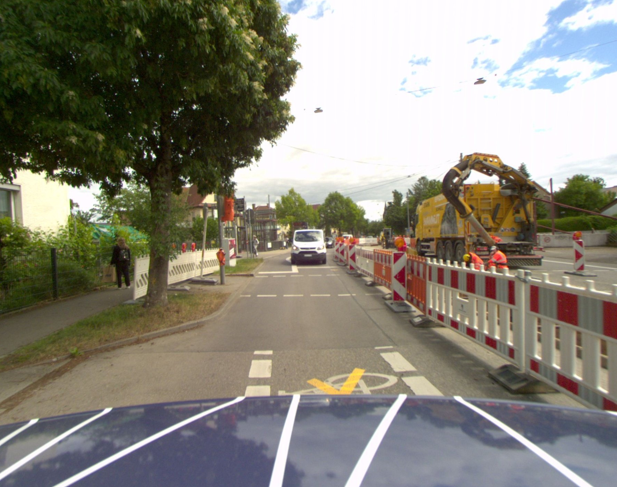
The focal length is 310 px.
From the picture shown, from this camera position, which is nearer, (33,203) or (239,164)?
(239,164)

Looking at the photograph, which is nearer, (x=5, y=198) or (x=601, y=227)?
(x=5, y=198)

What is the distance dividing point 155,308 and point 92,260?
7.39m

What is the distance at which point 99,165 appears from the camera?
403 cm

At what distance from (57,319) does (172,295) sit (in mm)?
2717

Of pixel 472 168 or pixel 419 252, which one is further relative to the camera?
pixel 419 252

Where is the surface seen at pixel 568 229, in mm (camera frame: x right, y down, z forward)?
(30228, -1702, 37575)

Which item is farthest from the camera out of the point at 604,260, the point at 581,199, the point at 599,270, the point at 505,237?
the point at 581,199

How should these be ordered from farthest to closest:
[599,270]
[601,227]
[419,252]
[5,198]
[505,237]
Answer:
[601,227], [419,252], [599,270], [505,237], [5,198]

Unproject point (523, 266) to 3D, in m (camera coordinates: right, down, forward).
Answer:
(8.48, 0.91, 12.70)

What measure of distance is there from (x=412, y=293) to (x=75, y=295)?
8933 mm

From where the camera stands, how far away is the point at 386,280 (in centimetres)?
819

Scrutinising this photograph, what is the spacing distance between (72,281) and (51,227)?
4003 millimetres

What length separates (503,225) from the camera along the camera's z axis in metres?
13.8

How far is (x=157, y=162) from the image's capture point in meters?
6.00

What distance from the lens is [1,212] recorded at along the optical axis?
9947 millimetres

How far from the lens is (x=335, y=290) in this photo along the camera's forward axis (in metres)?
10.1

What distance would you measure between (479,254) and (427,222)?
739 centimetres

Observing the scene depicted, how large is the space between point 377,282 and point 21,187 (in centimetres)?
1204

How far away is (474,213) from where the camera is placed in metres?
13.7

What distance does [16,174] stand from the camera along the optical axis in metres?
5.61

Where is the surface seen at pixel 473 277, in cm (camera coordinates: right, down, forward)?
(618, 126, 1201)

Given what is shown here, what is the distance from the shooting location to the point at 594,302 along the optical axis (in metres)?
6.96
